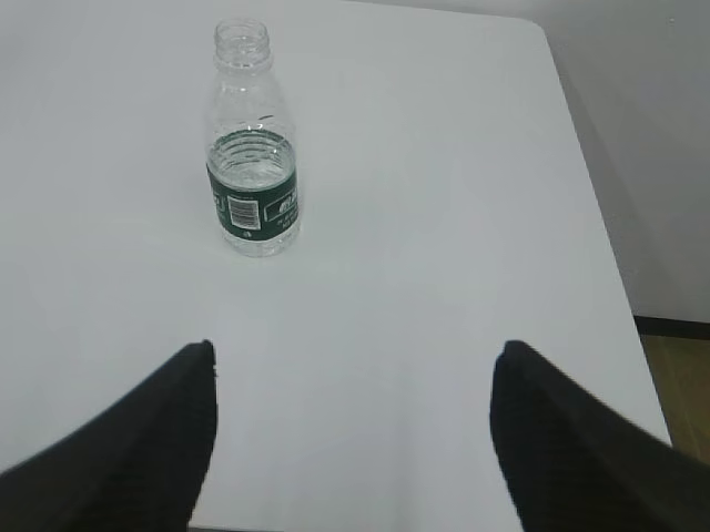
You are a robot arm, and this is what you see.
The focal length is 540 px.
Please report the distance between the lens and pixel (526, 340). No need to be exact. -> 394mm.
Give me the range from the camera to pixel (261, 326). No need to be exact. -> 382mm.
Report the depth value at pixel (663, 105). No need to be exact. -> 761mm.
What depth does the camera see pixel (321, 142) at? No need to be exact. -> 509mm.
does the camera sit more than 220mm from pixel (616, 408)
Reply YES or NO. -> YES.
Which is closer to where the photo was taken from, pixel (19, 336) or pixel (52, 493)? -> Pixel (52, 493).
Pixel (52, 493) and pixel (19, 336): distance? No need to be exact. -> 349mm.
